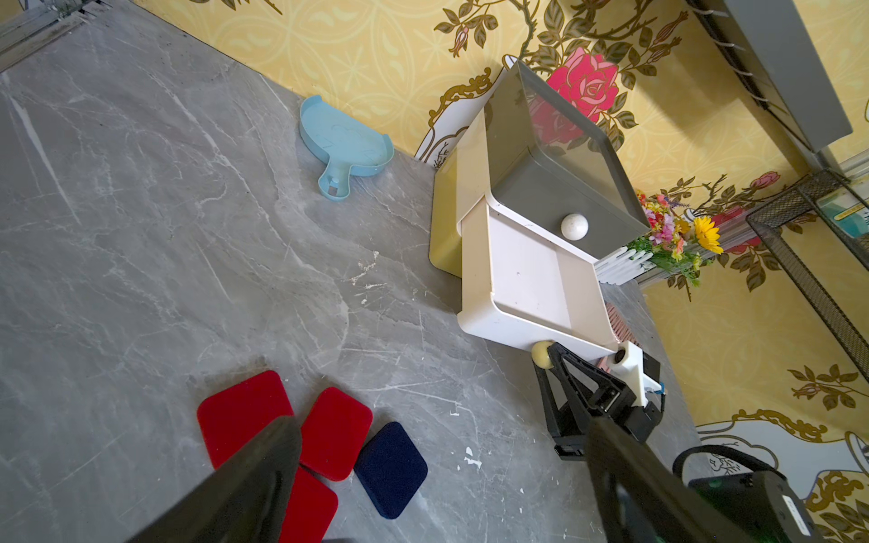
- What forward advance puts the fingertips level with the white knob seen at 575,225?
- About 0.261 meters.
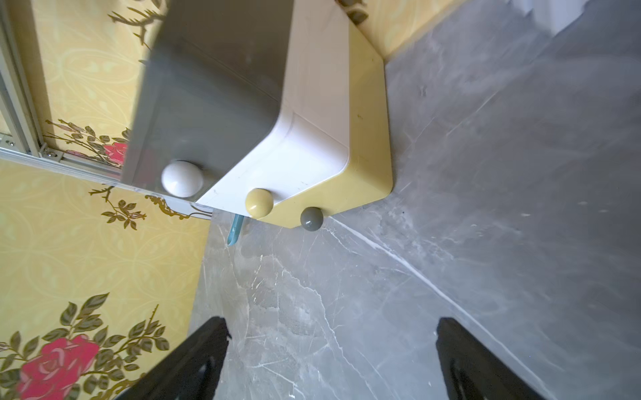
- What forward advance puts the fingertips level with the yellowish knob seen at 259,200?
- About 0.135 meters.
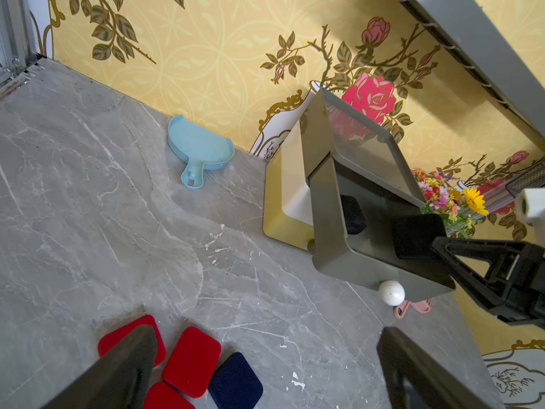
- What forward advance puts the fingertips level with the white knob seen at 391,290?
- About 0.149 meters.
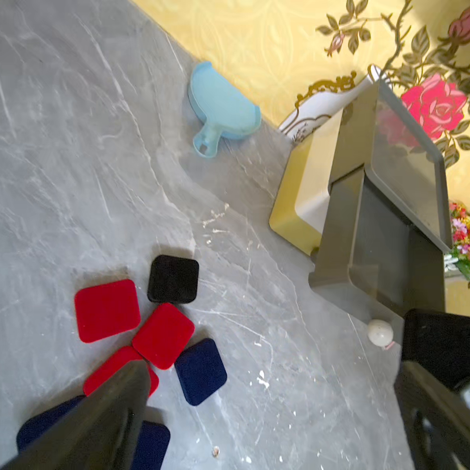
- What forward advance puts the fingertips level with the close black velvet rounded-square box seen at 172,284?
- About 0.205 meters.
